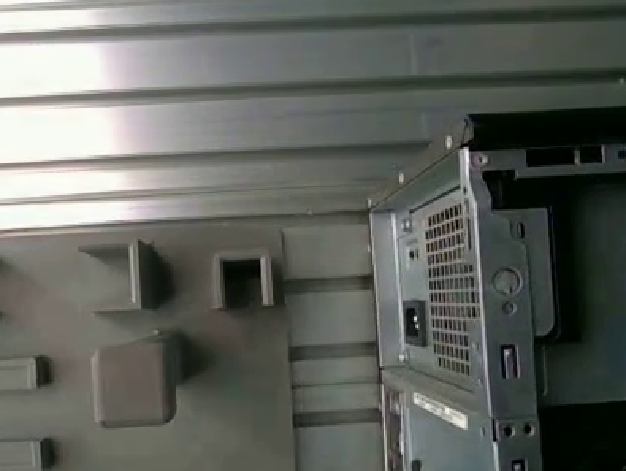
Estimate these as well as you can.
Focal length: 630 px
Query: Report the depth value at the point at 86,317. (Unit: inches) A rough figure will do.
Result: About 14 in.
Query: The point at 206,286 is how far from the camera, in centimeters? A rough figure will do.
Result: About 36 cm.
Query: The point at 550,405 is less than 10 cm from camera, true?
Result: No.
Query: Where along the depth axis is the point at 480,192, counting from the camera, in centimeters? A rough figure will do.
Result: About 22 cm.
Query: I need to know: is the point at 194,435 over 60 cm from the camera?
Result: No.
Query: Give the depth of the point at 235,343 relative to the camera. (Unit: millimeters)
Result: About 364 mm.
